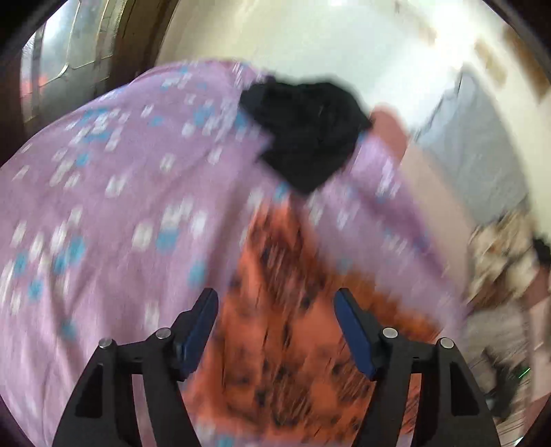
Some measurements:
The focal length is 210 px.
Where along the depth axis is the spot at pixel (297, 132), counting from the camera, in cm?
34.6
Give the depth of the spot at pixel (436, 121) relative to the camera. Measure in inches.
17.0
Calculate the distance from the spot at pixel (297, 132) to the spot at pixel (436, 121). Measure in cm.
49.3
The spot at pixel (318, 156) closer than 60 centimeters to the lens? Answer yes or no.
Yes
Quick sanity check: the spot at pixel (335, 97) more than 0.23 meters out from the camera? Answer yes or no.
Yes
